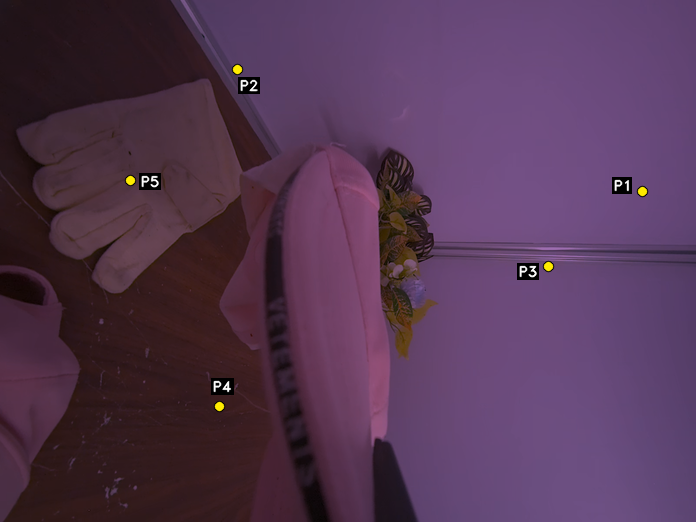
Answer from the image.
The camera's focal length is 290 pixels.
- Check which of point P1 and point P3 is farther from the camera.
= point P3
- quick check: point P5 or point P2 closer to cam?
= point P5
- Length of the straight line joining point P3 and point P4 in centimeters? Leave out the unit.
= 69.6
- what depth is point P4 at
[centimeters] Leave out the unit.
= 42.5
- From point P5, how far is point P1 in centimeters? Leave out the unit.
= 70.7
